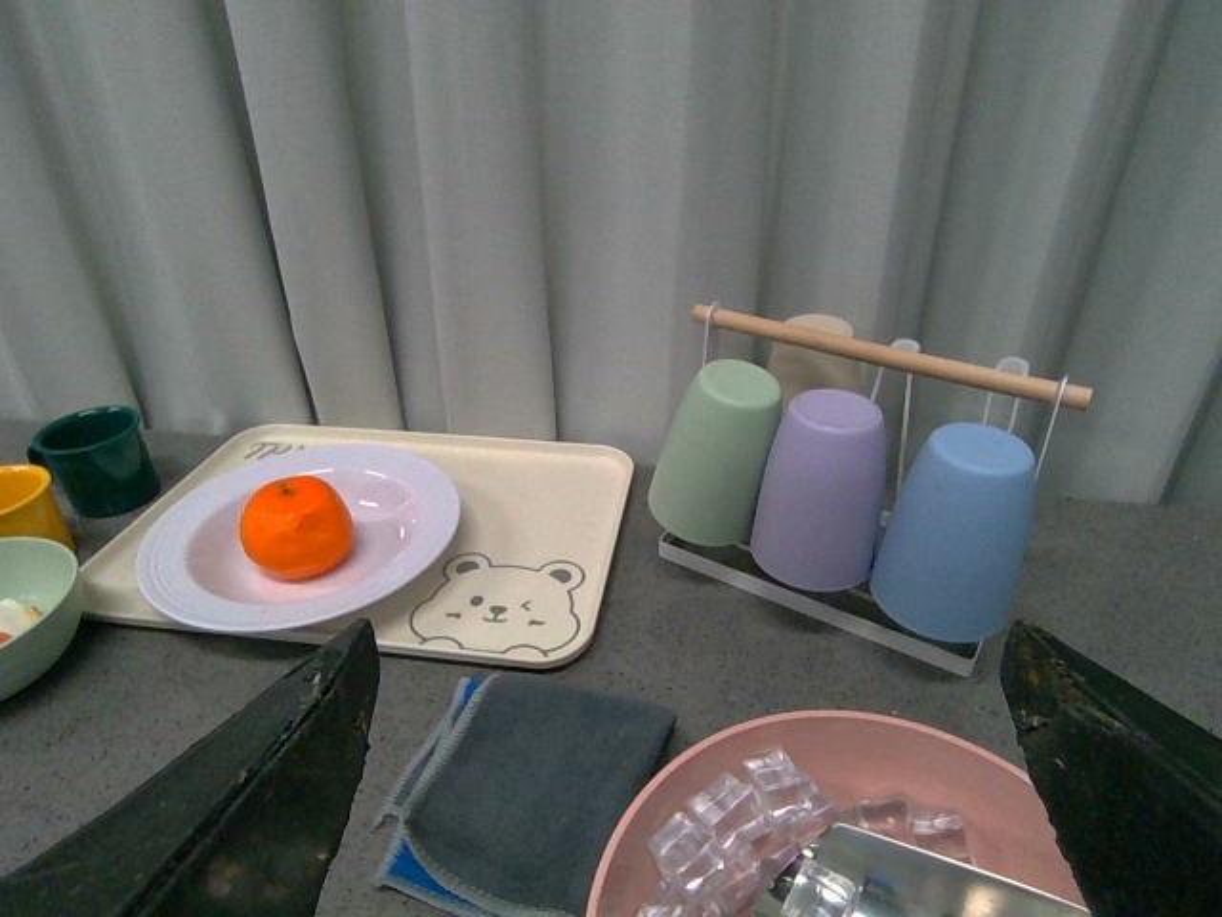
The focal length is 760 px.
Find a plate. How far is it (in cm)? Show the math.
Location: (197, 574)
Edges: (141, 591), (453, 487)
Size in the image = √((453 - 141)² + (591 - 487)²) = 329 px
Physical size ≈ 22.3 cm
Distance from the camera = focal length × physical size / size in the image = 760 × 22.3 / 329 = 51.5 cm
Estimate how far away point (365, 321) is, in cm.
66.3
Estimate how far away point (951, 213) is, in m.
0.604
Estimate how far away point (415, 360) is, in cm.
69.8
